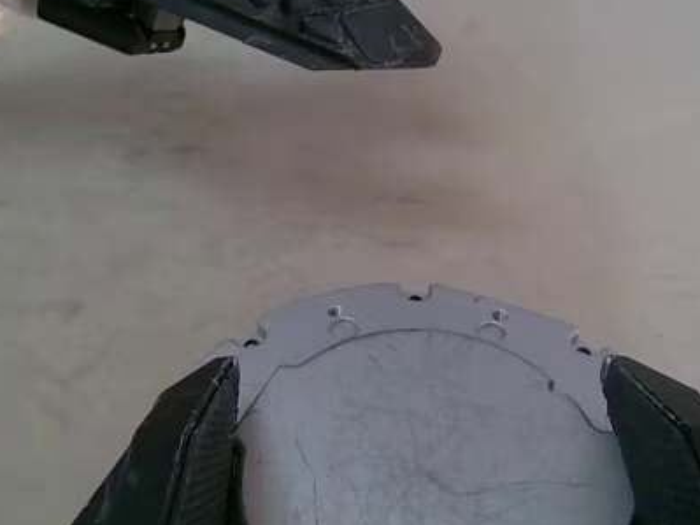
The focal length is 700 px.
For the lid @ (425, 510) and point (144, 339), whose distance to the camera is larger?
Farther: point (144, 339)

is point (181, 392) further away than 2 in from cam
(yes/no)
yes

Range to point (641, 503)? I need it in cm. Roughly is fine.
Approximately 9 cm.

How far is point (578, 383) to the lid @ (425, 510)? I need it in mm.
Somewhere around 33 mm.

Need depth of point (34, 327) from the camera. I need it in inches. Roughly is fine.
Estimated at 7 in.

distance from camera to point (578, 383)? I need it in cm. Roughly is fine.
10 cm from the camera.

